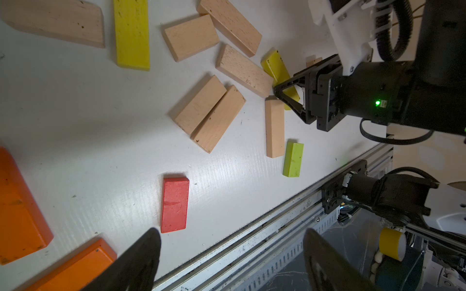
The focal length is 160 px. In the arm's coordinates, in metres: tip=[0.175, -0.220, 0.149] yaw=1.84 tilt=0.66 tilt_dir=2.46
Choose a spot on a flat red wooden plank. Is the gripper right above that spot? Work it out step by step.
Flat red wooden plank: at (175, 204)
Where the gripper would land: (179, 180)
Error right in the image ≈ -0.006 m
Error up in the image ≈ -0.027 m
Image right, in the arm's axes = (cos(yaw), sin(yaw)) = (cos(1.84), sin(1.84)) = (-0.266, 0.964)
Image up, in the arm's axes = (-sin(yaw), cos(yaw)) = (-0.964, -0.266)
Move = error right * image right + error up * image up = -0.006 * (-0.266, 0.964) + (-0.027) * (-0.964, -0.266) = (0.028, 0.001) m
New position = tip + move = (0.175, -0.220) + (0.028, 0.001) = (0.203, -0.219) m
Distance to move = sqrt(0.028^2 + 0.001^2) = 0.028 m
Lined up (within 0.02 m)? 0.028 >= 0.02, so no
